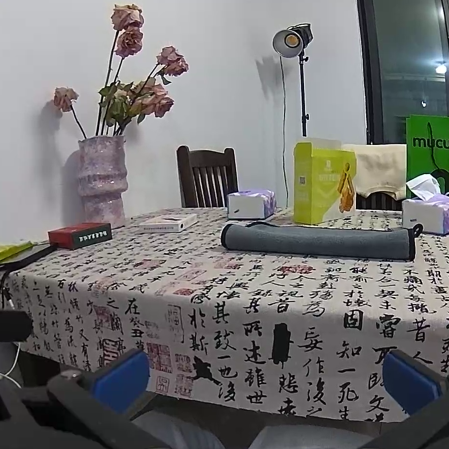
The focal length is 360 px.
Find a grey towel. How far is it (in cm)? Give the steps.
Position in the image: (259, 235)
Endpoints: (221, 239), (414, 242)
Apparent span = sqrt((414 - 221)^2 + (242 - 239)^2) = 193 px
True span ≈ 29.3 cm
Depth = focal length * true span / apparent span = 360 * 29.3 / 193 = 54.7 cm
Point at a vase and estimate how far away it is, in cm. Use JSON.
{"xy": [103, 183], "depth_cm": 81.3}
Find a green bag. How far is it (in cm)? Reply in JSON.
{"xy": [440, 144], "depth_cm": 79.9}
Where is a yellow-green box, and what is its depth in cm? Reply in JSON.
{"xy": [324, 168], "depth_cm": 78.6}
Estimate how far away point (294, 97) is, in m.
2.07
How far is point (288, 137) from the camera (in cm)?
213.3
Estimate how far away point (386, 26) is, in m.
2.01
